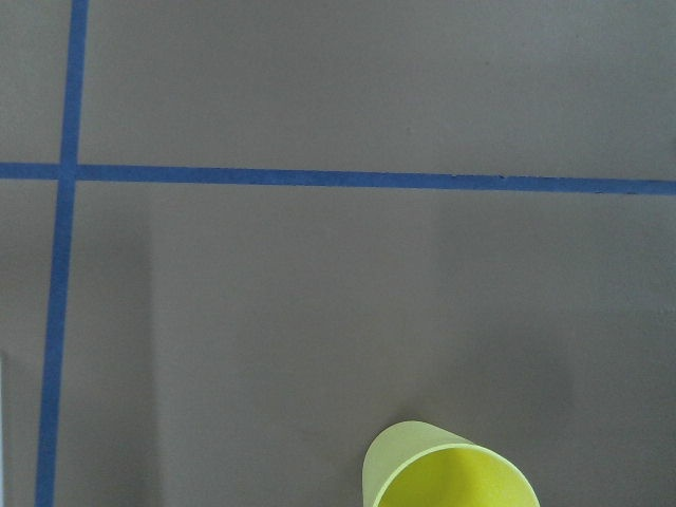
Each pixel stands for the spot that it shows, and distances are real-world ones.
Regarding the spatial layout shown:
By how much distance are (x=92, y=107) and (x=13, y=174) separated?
2.35 inches

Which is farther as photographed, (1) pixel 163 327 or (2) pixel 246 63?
(2) pixel 246 63

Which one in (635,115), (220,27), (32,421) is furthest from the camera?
(635,115)

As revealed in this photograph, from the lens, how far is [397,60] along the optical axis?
0.31m

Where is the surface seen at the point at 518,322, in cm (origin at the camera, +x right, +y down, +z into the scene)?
(11.1, 4.1, 30.4)

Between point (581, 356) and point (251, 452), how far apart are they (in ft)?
0.68

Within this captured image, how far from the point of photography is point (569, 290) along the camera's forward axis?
0.31 metres

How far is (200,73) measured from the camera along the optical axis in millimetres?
301

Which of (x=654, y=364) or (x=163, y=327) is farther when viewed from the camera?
(x=654, y=364)

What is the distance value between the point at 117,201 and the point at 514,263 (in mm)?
243

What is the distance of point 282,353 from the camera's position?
0.29 meters

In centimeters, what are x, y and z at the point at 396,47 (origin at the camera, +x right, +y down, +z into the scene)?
(3.7, -13.4, 31.5)

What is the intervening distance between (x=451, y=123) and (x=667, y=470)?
25.6 centimetres

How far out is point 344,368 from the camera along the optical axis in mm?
291

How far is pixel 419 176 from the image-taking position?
307mm

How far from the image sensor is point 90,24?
29.8cm

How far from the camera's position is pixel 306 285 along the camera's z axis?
294 mm

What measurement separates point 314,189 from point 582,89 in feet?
0.63

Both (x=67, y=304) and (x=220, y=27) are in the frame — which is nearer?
(x=67, y=304)

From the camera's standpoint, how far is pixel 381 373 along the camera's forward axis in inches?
11.52

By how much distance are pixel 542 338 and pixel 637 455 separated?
94 mm

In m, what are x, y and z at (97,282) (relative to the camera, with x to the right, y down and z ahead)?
(-0.138, 0.015, 0.283)

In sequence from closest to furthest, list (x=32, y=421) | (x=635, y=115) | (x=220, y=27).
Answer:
(x=32, y=421), (x=220, y=27), (x=635, y=115)
